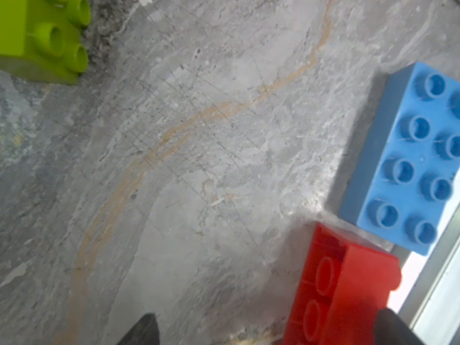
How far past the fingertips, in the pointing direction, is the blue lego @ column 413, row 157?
0.038 m

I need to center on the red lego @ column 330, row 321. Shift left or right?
right

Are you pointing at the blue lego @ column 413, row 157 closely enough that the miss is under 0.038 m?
no

